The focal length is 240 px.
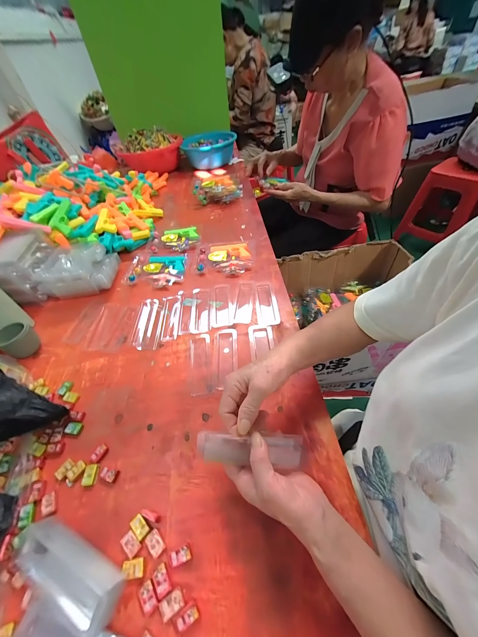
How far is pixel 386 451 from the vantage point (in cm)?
26.3

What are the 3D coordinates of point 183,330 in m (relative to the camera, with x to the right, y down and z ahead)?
(-0.125, 0.027, 0.543)

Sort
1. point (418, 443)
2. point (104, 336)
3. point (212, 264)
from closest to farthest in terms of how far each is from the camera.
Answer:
point (418, 443) → point (104, 336) → point (212, 264)

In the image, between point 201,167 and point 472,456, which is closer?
point 472,456

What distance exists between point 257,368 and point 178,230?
648 mm

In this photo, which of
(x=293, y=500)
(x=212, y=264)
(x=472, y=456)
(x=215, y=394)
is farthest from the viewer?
(x=212, y=264)

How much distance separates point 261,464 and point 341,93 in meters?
0.994

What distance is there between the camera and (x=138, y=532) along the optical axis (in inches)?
12.33

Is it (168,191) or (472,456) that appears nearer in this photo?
(472,456)

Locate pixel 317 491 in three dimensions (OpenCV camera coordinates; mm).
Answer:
(88, 195, 273)

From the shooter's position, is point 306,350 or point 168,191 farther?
point 168,191

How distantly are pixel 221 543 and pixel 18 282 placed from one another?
0.705 m

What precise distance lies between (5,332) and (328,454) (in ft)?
2.198

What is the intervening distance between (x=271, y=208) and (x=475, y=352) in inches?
41.00

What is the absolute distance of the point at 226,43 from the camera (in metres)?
1.387

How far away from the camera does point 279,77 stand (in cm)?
66.1

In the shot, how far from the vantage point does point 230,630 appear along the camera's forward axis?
0.256 meters

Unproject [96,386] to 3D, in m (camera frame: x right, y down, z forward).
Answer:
(-0.275, 0.132, 0.468)

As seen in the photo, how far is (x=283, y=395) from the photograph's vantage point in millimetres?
420

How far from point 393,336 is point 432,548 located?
22.8 centimetres

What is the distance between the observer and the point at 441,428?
8.12 inches

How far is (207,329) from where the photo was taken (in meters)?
0.528

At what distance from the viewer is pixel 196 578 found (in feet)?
0.935
